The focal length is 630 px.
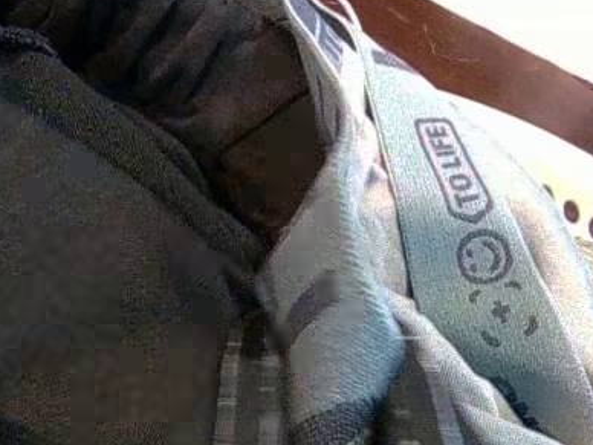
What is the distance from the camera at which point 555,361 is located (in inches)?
4.43

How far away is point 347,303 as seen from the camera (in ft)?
0.27

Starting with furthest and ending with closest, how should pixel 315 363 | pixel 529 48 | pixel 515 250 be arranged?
pixel 529 48 > pixel 515 250 > pixel 315 363

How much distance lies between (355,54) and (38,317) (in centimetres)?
9.0

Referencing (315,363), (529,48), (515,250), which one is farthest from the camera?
(529,48)

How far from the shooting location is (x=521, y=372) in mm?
115

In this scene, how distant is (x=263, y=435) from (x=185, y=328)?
0.102 feet

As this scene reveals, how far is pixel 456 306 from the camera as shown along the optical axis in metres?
0.12

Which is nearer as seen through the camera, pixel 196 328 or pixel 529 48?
pixel 196 328

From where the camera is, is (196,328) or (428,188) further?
(428,188)

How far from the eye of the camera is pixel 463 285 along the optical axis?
0.12m

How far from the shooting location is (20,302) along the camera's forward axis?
9.6 cm

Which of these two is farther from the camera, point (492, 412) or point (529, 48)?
point (529, 48)

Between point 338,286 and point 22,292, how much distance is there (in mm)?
51

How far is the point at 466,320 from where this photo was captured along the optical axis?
11.9 cm

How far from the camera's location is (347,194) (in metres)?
0.10

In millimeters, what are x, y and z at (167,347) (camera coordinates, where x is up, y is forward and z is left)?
(-19, 93, 20)

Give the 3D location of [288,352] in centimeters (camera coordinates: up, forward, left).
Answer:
(-1.7, 8.0, 0.1)

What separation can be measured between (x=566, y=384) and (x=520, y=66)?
565 mm

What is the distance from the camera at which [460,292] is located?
0.12 meters

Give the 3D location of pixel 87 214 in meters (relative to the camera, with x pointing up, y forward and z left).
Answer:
(0.001, 0.105, 0.035)

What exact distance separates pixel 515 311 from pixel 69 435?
0.08 meters

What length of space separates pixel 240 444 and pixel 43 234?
54 millimetres
